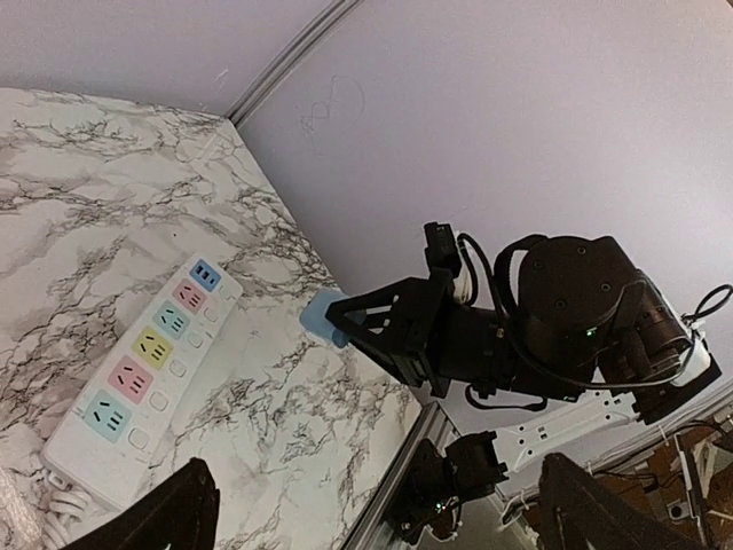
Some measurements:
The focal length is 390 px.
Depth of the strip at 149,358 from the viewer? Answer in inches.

12.0

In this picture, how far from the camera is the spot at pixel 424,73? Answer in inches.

24.3

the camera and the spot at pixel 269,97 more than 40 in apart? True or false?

False.

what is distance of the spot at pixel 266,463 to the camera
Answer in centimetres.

37.3

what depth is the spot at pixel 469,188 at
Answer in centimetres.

63.3

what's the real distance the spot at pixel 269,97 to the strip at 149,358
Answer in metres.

0.627

